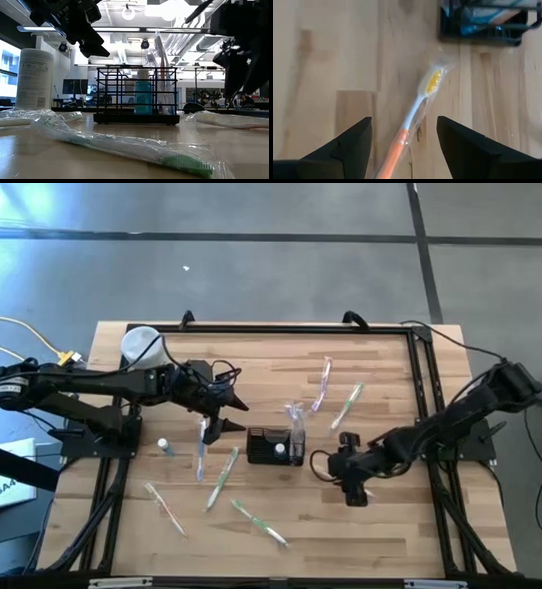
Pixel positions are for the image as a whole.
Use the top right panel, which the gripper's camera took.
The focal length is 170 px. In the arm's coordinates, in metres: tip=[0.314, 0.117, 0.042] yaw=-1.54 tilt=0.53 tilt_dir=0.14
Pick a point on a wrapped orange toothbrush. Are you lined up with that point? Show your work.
Wrapped orange toothbrush: pixel (415, 112)
Where the gripper would land: (406, 122)
Error right in the picture ≈ 0.008 m
Error up in the picture ≈ 0.010 m
Picture right, in the arm's axes = (cos(yaw), sin(yaw)) = (cos(-1.54), sin(-1.54)) = (0.031, -1.000)
Picture up, in the arm's axes = (-sin(yaw), cos(yaw)) = (1.000, 0.031)
Move = error right × picture right + error up × picture up = 0.008 × (0.031, -1.000) + 0.010 × (1.000, 0.031) = (0.010, -0.008) m
Target = tip + move = (0.314, 0.117) + (0.010, -0.008) = (0.324, 0.109) m
Distance to move = √(0.010² + (-0.008)²) = 0.013 m
Lined up (within 0.02 m)? 0.013 < 0.02, so yes
